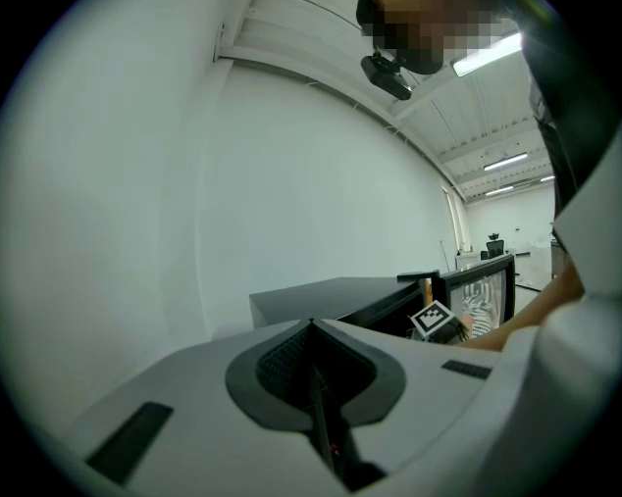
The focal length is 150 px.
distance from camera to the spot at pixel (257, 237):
629 mm
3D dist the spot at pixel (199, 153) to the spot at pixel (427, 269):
2161 mm
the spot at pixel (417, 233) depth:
1390 mm
